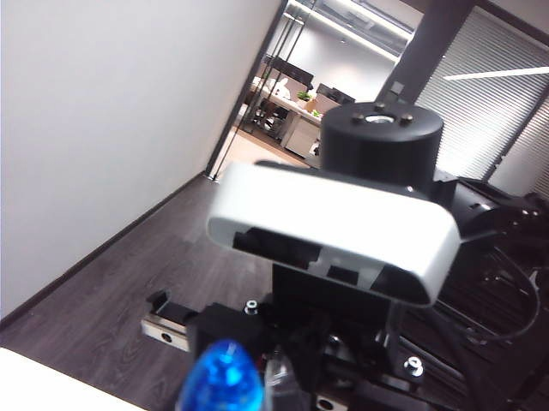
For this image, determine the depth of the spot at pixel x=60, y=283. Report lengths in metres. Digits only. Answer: 1.802
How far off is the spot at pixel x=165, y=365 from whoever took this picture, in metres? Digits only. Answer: 1.699
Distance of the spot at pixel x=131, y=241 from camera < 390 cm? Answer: yes
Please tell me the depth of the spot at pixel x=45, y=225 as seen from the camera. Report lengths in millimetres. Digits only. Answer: 1400
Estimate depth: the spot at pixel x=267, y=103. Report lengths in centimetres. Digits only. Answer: 456.8
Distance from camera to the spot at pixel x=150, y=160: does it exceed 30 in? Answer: yes
